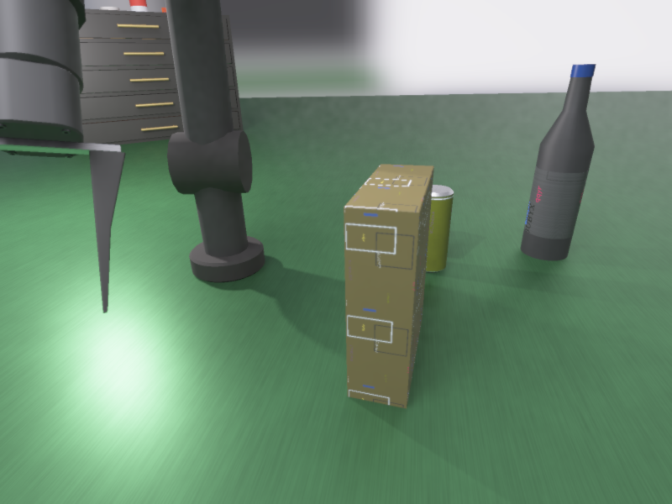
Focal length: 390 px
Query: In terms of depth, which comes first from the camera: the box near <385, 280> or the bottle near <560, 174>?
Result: the box
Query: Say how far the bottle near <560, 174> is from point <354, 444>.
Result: around 51.0 centimetres
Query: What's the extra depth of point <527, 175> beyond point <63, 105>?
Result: around 90.4 centimetres
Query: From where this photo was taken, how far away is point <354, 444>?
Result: around 34.9 centimetres
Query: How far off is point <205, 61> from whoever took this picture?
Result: around 52.8 centimetres
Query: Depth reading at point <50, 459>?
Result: around 34.5 centimetres
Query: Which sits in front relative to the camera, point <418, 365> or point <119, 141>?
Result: point <418, 365>
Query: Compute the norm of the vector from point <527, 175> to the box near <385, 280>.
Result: around 102.2 centimetres
